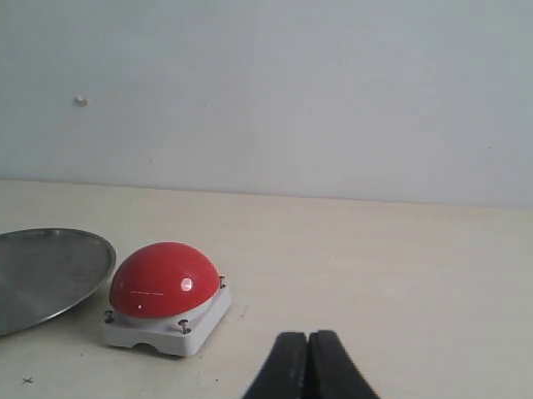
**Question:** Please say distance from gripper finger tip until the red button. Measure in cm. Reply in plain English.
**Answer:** The red button is 30.8 centimeters away.

